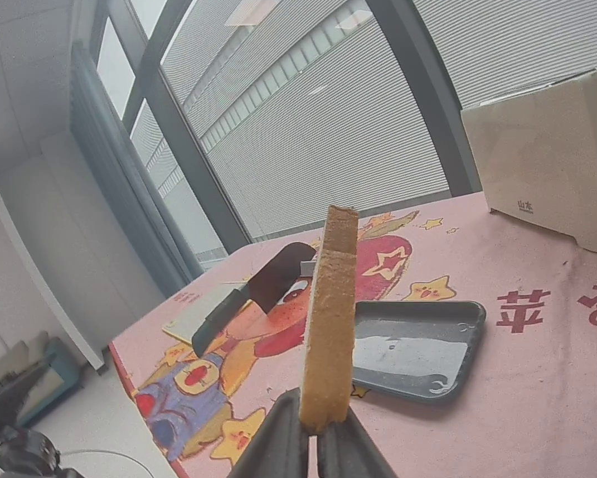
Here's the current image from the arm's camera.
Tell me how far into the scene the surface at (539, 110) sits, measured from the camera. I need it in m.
About 0.209 m
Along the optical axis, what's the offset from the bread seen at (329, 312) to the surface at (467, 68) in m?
About 0.544 m
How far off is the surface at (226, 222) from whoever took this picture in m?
About 1.781 m
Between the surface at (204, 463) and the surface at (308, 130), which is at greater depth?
The surface at (308, 130)
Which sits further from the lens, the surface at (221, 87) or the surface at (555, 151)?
The surface at (221, 87)
